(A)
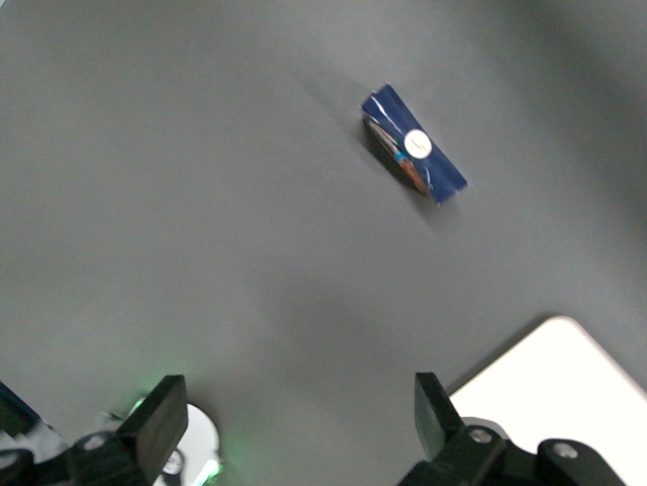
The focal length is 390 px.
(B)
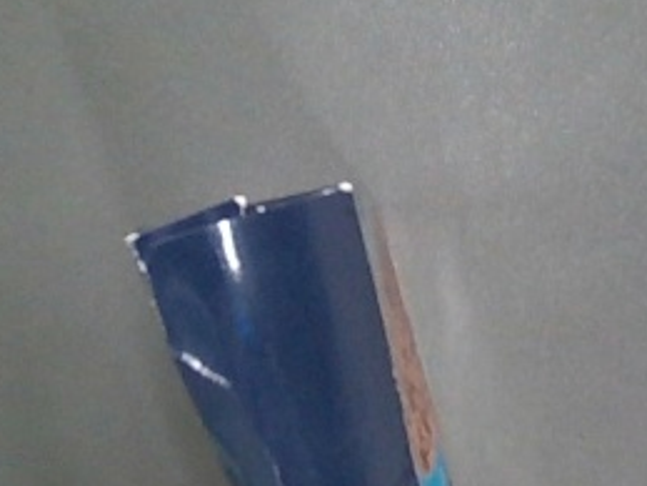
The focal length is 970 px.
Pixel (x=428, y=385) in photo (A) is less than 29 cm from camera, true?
Yes

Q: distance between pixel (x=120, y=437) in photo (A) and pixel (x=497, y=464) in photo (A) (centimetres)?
That's roughly 10.2 cm.

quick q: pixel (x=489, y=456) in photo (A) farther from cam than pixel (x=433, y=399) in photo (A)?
No

